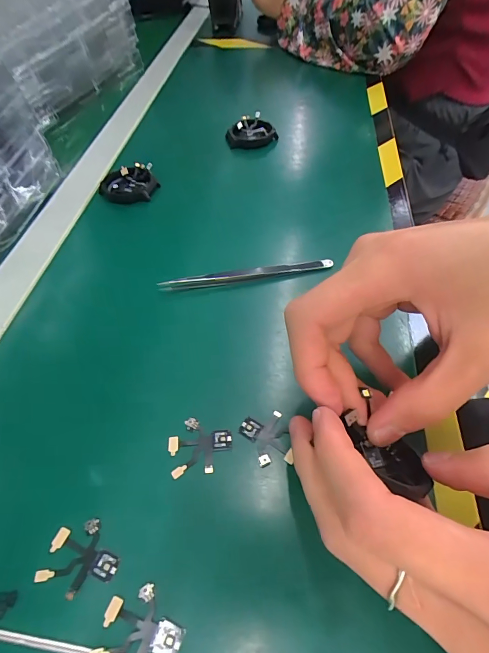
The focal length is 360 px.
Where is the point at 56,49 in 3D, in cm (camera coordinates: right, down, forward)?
(-21.6, -31.7, 41.7)

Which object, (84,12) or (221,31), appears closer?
(84,12)

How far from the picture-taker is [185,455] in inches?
7.83

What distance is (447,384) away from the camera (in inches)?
5.70

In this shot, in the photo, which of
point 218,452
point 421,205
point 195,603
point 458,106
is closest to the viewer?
point 195,603

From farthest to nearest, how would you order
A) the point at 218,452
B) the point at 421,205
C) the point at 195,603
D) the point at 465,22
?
the point at 421,205 > the point at 465,22 > the point at 218,452 > the point at 195,603

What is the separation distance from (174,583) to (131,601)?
0.065 ft

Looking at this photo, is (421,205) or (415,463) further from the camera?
(421,205)

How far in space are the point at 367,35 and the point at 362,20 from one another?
0.056 ft

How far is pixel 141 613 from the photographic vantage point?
15.7cm

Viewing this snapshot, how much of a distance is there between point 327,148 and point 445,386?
1.680ft

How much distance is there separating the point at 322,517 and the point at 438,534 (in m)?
0.041

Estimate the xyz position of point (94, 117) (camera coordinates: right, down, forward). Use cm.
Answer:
(-21.8, -30.3, 52.7)

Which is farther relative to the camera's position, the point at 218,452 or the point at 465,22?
the point at 465,22

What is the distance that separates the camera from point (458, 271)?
13.5cm

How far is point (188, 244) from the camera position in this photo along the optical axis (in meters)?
0.658

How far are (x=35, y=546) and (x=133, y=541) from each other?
4.9 cm

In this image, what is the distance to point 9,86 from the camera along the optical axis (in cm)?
32.2

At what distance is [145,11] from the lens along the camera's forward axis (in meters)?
0.743

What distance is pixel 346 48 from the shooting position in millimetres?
496

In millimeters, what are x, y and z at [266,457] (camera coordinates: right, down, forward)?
(12, 71, 196)

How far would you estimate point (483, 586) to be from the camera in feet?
0.298

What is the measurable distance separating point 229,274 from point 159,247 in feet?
1.332
